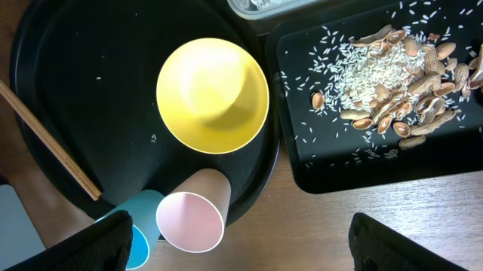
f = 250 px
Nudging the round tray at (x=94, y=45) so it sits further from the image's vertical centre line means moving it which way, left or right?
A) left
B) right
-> A) left
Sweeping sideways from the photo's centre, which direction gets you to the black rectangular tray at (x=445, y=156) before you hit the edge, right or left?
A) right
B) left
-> A) right
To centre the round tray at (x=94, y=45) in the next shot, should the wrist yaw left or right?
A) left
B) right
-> A) left
